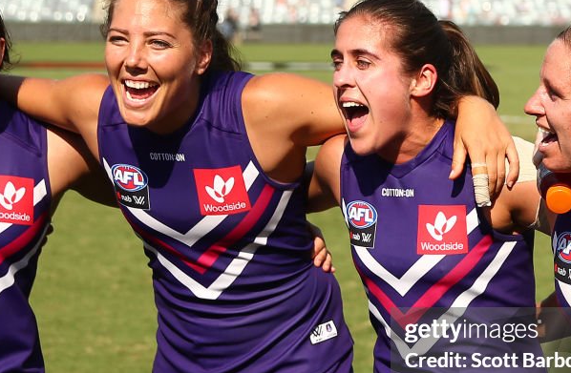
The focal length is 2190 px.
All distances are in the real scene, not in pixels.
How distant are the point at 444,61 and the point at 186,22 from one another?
85 cm

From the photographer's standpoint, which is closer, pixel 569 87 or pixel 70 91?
pixel 569 87

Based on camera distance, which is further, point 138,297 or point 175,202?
point 138,297

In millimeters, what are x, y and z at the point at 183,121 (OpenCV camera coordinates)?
(-336, -214, 7231)

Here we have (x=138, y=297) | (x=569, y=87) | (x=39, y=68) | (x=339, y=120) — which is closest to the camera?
(x=569, y=87)

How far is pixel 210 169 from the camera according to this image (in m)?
7.17

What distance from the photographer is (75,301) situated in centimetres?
1755

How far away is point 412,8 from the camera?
6.71 m

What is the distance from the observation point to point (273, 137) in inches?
281

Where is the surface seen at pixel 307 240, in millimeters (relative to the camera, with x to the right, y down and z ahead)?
(78, 189, 7587)

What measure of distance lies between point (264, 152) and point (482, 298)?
964 mm

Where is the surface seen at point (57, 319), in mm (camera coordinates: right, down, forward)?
(-1724, 1004, 16551)

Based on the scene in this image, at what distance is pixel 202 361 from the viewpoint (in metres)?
7.35

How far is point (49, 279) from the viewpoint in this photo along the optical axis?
1895 cm

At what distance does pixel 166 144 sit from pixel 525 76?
45.1 m

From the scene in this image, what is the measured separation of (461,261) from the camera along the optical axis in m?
6.59

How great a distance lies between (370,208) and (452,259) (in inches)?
13.3

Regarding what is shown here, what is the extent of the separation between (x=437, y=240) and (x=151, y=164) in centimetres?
112

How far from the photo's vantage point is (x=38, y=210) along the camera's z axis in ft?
23.2

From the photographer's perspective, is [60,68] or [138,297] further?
[60,68]

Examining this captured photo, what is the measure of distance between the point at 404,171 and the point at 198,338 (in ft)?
3.42

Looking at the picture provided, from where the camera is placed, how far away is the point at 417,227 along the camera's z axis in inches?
262

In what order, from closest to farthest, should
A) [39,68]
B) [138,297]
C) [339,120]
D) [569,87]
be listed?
1. [569,87]
2. [339,120]
3. [138,297]
4. [39,68]
